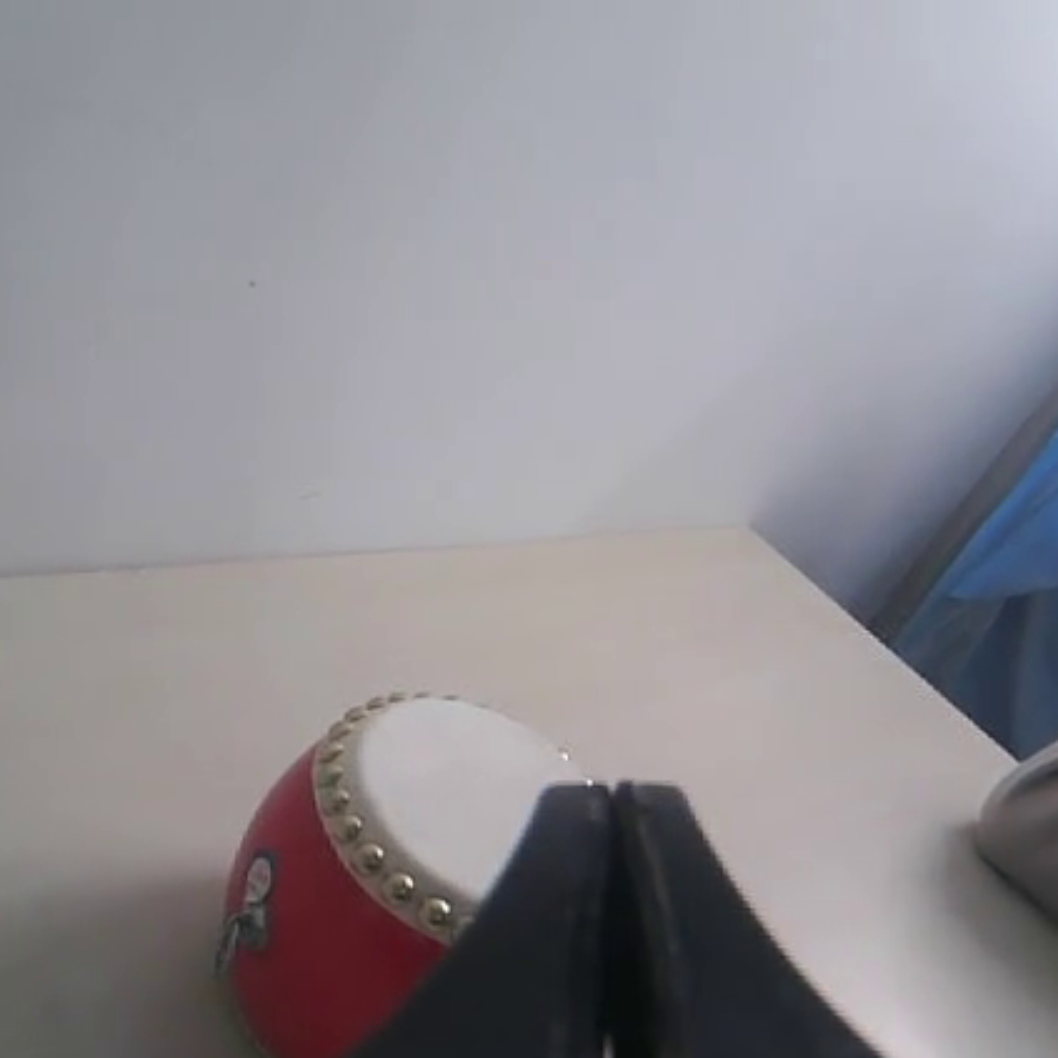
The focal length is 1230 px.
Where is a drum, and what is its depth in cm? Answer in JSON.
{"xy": [383, 836], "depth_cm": 39.6}
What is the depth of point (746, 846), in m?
0.690
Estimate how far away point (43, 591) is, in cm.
57.4
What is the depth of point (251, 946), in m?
0.407
